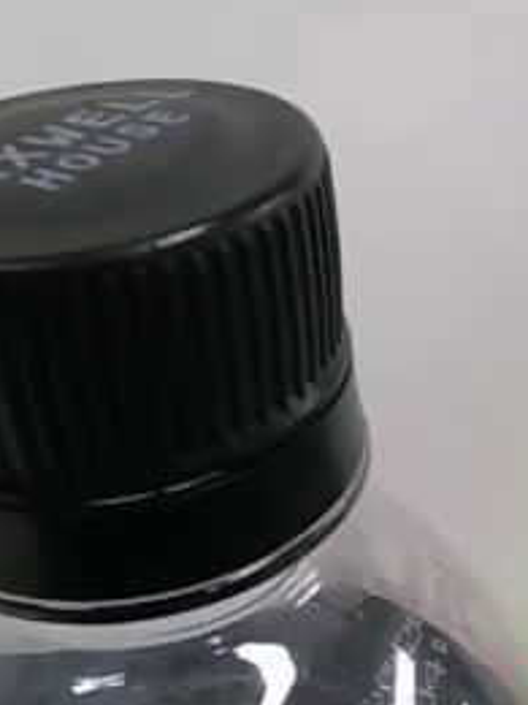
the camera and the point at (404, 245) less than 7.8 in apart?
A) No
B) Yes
A
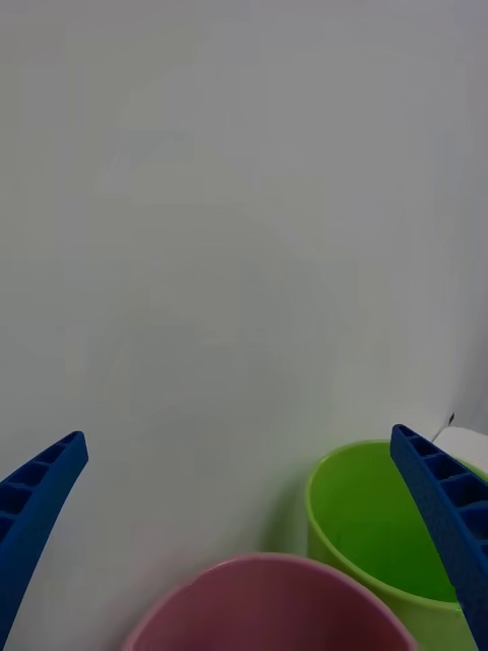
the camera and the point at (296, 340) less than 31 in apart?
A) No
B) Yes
B
